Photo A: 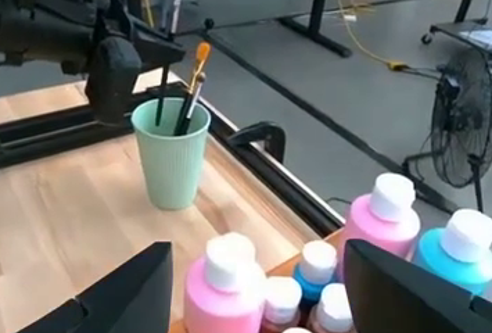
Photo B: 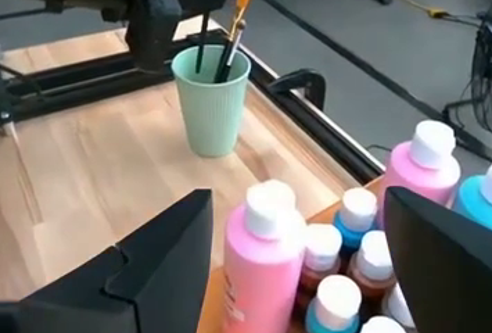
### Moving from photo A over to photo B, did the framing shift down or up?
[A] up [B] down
B

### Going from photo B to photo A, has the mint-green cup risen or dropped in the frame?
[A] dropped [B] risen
A

